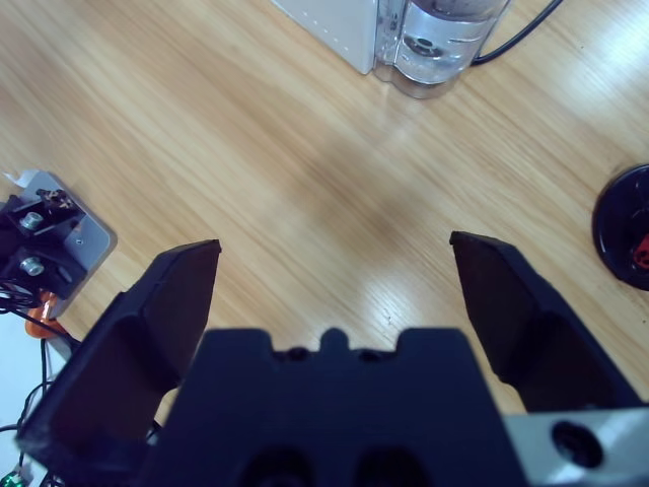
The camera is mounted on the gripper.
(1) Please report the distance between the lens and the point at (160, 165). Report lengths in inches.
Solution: 11.5 inches
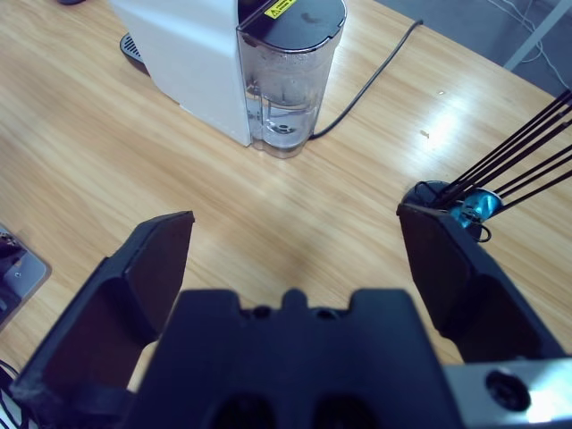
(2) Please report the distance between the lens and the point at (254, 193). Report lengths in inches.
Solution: 14.2 inches
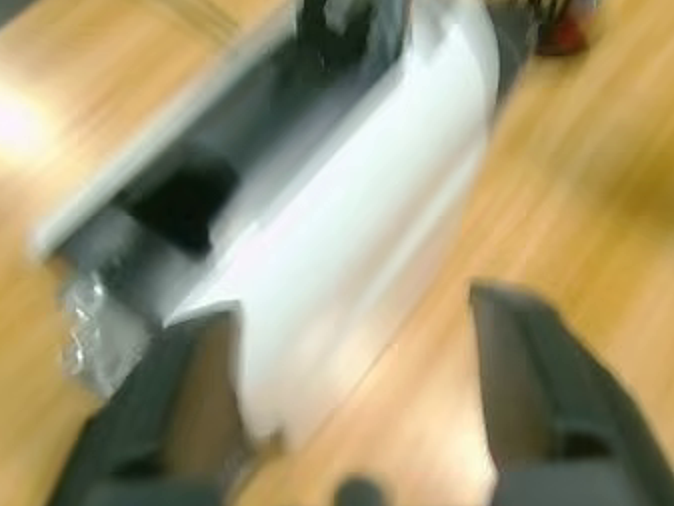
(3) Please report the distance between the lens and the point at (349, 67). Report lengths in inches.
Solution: 9.5 inches
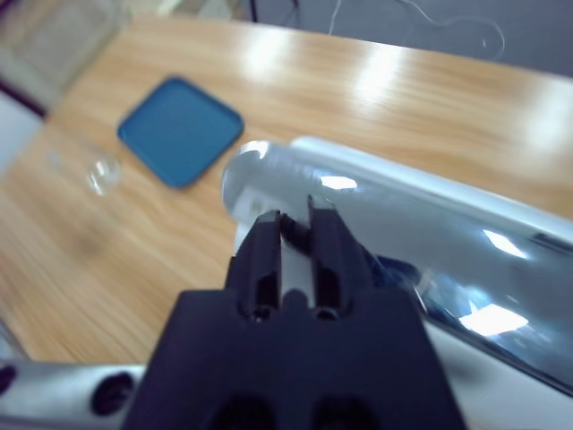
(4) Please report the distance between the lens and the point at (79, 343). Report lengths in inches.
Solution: 14.5 inches
